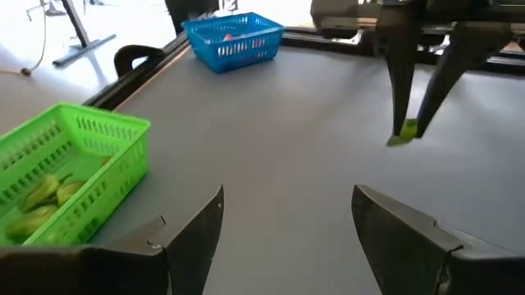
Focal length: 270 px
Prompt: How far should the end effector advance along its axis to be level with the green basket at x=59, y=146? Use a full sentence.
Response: Along the tool axis, the green basket at x=59, y=146 sits beyond the tool tip by 16.4 cm.

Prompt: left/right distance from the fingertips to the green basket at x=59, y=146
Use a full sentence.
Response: The sideways correction needed to align the end effector with the green basket at x=59, y=146 is 22.7 cm left.

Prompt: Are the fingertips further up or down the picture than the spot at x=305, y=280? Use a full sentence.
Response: In the picture, the fingertips appear further up.

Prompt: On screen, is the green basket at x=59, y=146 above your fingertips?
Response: Yes.

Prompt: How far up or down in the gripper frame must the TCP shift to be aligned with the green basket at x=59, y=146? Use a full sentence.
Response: The up/down offset of the green basket at x=59, y=146 from the tool axis, in gripper coordinates, is 3.5 cm down.

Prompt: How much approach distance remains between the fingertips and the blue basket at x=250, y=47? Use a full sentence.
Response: The remaining forward travel before the fingers are even with the blue basket at x=250, y=47 is 38.3 cm.

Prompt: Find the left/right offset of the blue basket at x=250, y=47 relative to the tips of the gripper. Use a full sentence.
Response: Lining my fingers up with the blue basket at x=250, y=47 takes a sideways move of 3.6 cm left.

